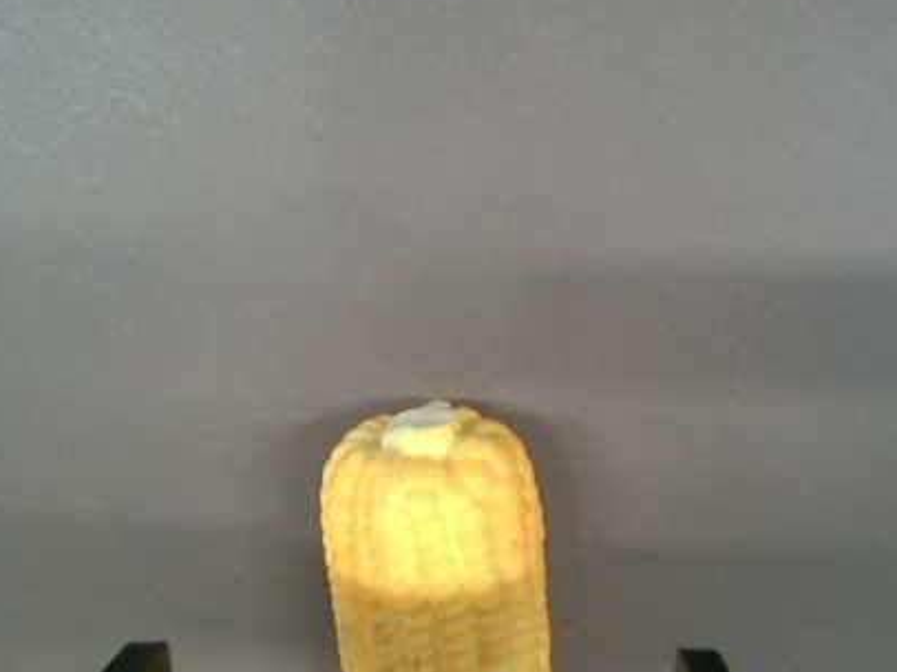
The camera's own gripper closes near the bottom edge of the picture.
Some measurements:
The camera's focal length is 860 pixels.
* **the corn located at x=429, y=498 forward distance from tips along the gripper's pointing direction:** 1.7 cm.
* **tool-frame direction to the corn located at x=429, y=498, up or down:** Up.
